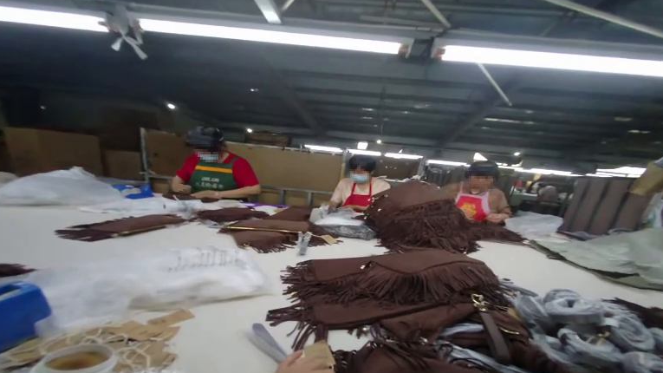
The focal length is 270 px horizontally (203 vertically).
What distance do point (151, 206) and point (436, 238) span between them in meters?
1.390

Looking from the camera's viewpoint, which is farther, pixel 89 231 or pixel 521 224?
pixel 521 224

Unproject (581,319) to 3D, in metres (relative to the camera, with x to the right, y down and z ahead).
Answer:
(0.488, 0.341, 0.433)

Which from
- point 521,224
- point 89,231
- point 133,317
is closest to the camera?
point 133,317

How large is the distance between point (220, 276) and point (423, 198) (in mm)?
893

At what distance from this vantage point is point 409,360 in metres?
0.357

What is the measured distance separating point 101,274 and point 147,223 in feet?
1.953

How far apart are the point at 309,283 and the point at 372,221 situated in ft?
2.082

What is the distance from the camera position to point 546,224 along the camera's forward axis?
1.415 metres

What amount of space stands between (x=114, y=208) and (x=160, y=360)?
4.241ft

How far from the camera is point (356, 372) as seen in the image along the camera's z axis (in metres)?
0.345

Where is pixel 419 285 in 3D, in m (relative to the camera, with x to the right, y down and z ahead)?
(0.197, 0.295, 0.553)

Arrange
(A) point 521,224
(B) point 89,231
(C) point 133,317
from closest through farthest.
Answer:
(C) point 133,317
(B) point 89,231
(A) point 521,224

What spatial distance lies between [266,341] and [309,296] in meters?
0.175

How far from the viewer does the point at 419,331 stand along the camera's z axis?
1.415 feet

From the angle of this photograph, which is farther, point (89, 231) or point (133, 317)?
point (89, 231)

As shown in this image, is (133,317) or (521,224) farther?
(521,224)

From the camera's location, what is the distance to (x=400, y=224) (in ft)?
3.550

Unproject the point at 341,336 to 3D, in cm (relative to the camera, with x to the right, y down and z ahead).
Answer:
(1.8, 37.3, 45.6)

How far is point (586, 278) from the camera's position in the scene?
79.0cm

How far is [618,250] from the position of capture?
960 mm

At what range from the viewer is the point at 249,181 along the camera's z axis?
7.036ft

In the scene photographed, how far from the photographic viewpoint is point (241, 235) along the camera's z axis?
3.528ft
